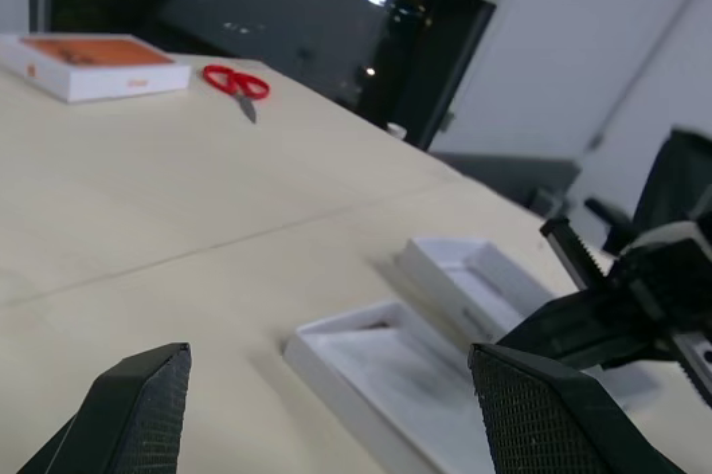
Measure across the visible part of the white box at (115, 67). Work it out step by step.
Actual size ≈ 19.7 cm
Opposite edges: (7, 67), (190, 67)
Apparent size = 190 - 7 = 183 px
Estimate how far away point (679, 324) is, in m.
0.21
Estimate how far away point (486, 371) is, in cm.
9.7
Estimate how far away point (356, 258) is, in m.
0.41
